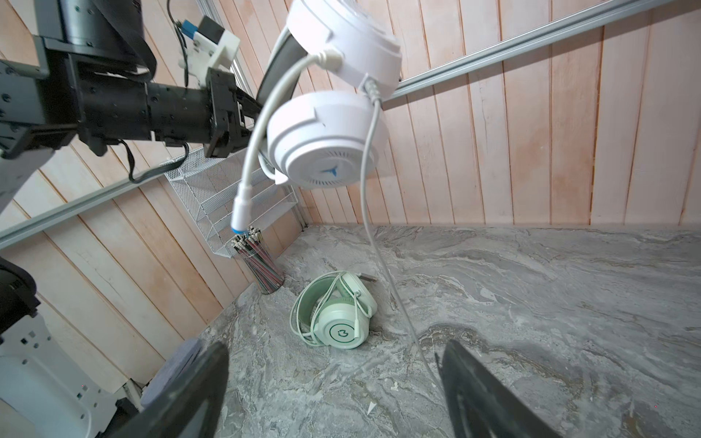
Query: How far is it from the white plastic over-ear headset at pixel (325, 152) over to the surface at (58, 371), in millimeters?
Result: That's roughly 460 mm.
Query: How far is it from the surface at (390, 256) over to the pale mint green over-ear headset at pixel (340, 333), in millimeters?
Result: That's roughly 280 mm.
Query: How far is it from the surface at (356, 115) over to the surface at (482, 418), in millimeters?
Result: That's roughly 154 mm.
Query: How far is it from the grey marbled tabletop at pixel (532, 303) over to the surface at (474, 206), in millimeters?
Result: That's roughly 300 mm.
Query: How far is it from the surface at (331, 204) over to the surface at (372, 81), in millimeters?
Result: That's roughly 828 mm.
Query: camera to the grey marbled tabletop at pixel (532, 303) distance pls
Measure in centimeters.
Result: The grey marbled tabletop at pixel (532, 303) sits about 43.1 cm away.
